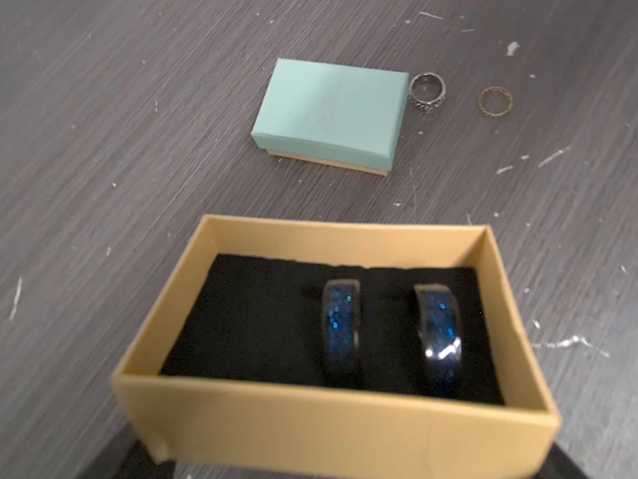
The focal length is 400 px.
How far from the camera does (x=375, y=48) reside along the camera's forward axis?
0.260 m

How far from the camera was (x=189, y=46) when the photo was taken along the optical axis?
11.48 inches

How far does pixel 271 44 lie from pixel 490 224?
18.6 cm

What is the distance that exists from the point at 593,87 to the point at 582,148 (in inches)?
1.54

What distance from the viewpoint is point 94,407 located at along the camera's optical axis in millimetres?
224

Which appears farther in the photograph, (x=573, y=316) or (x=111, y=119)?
(x=111, y=119)

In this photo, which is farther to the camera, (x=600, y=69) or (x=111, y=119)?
(x=111, y=119)

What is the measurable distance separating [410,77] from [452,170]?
6.6 cm

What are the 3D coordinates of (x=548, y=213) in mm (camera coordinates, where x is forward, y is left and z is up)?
(209, -119, 13)

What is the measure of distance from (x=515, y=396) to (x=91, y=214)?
26.4cm

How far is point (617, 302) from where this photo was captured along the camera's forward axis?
19.2 centimetres

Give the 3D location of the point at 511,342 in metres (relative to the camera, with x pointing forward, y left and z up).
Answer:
(0.077, -0.036, -0.017)

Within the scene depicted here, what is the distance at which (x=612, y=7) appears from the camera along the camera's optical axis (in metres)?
0.236

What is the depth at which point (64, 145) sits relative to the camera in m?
0.284

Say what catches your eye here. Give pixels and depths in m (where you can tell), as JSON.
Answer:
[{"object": "gold ring", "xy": [494, 102]}, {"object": "grey ring", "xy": [428, 91]}, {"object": "black foam insert", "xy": [252, 321]}, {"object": "closed mint box", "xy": [326, 109], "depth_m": 0.220}]

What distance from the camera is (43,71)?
12.35 inches

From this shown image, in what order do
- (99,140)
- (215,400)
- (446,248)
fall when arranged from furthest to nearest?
(99,140)
(446,248)
(215,400)

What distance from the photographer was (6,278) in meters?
0.258
